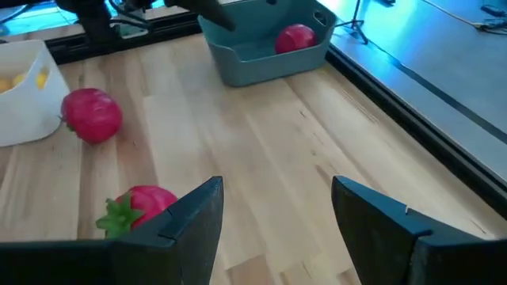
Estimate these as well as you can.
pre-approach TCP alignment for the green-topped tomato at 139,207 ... 10.8 cm to the left, then 6.7 cm down
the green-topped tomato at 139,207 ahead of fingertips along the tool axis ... 8.2 cm
